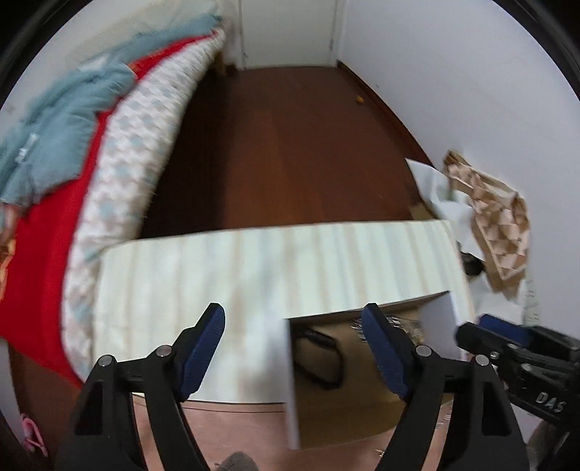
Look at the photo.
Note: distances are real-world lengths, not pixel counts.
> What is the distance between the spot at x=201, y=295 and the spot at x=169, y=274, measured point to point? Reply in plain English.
It's about 56 millimetres.
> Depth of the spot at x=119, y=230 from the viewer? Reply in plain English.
About 294 millimetres from the camera.
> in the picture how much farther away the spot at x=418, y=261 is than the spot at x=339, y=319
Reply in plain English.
The spot at x=418, y=261 is farther by 55 millimetres.
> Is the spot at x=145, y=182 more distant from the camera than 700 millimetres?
Nope.
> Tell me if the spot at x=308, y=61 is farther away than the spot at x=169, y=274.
Yep.
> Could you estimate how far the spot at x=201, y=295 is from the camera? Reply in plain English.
I'd say 250 millimetres.
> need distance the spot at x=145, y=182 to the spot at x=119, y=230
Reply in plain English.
approx 118 millimetres
